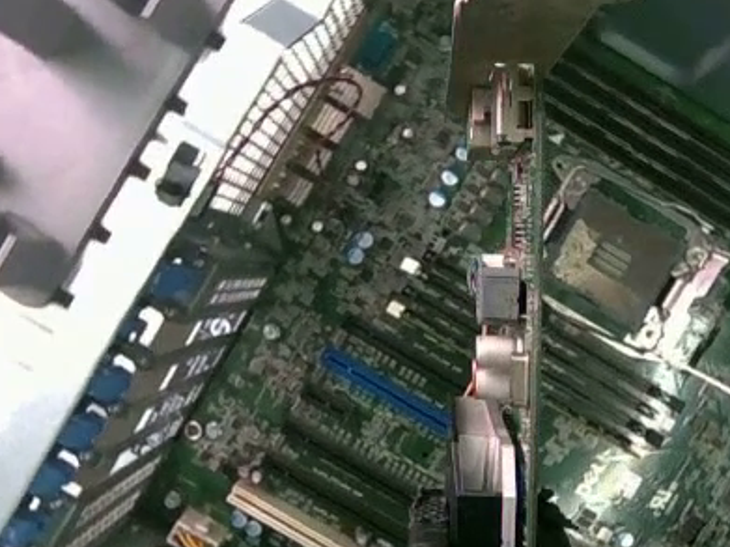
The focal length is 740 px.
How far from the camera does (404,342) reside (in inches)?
14.60

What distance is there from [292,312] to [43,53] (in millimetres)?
186

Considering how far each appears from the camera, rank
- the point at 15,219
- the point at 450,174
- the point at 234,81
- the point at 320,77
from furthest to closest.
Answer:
the point at 15,219 > the point at 450,174 > the point at 320,77 > the point at 234,81

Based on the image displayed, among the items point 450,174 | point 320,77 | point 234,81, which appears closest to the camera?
point 234,81

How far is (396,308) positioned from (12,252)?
0.609ft

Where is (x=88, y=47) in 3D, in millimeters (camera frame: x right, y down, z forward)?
(-143, -118, 405)

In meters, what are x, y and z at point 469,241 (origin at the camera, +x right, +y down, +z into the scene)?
(0.053, -0.016, 0.370)

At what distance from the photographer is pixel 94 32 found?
1.328ft

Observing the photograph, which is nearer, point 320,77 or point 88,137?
point 320,77

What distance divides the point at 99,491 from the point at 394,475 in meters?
0.141

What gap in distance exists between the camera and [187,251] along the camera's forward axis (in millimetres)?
272

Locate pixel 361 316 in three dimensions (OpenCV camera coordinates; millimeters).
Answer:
(-1, 22, 375)

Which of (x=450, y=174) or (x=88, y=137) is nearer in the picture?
(x=450, y=174)

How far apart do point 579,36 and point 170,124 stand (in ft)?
0.717

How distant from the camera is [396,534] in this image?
0.371 meters

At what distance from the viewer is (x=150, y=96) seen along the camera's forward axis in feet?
1.320

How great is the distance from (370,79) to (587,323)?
16.4 cm

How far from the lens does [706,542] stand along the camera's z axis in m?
0.358

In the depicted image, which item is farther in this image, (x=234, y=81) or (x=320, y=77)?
(x=320, y=77)

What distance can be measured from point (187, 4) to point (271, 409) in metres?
0.209

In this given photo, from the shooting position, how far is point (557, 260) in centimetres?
36.5

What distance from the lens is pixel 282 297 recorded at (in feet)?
1.249

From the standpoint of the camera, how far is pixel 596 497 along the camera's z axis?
1.193ft
